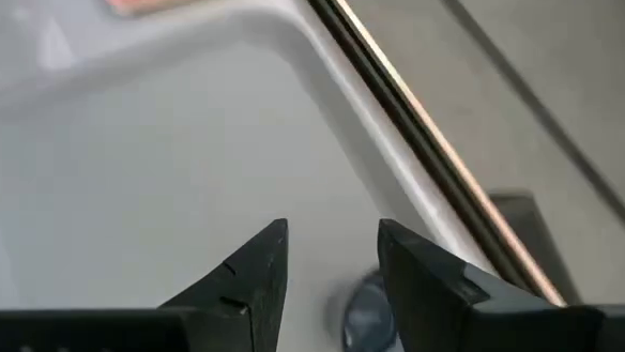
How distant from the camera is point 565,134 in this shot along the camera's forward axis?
1.361 m

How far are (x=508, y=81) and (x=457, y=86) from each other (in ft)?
0.736

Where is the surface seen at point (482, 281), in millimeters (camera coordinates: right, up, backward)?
(33, -21, -68)

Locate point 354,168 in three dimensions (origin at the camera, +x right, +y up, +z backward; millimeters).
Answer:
(40, 7, -337)

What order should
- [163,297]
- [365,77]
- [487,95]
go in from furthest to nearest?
[487,95], [365,77], [163,297]

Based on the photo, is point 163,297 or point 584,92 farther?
point 584,92

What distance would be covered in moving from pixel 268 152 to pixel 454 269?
0.271 m

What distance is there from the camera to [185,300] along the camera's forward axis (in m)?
0.061

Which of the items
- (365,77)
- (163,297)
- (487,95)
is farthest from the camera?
(487,95)

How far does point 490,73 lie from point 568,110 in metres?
0.350

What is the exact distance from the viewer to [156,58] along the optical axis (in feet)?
1.098

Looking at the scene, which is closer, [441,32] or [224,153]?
[224,153]

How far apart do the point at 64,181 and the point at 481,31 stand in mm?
1534

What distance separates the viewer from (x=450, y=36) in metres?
1.381

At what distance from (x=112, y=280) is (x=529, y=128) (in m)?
1.474

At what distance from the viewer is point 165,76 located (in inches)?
13.05

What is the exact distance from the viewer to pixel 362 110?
34.4 centimetres

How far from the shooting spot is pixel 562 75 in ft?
4.653

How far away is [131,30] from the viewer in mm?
339

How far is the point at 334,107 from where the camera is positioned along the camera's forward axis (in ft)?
1.133

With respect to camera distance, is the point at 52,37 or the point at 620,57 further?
the point at 620,57

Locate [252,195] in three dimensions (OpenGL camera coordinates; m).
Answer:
(-0.055, -0.017, -0.320)

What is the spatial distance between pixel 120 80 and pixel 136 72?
16mm
